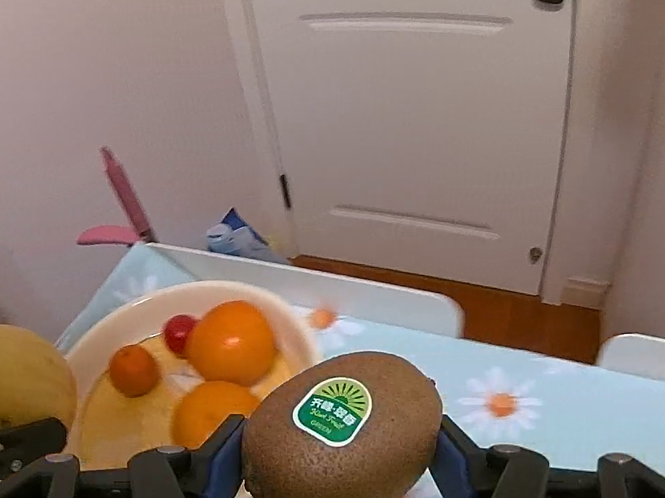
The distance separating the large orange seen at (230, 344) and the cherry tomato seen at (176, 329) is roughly 2.6 inches.
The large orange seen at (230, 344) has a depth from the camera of 12.6 inches.
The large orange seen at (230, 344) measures 2.2 inches across.
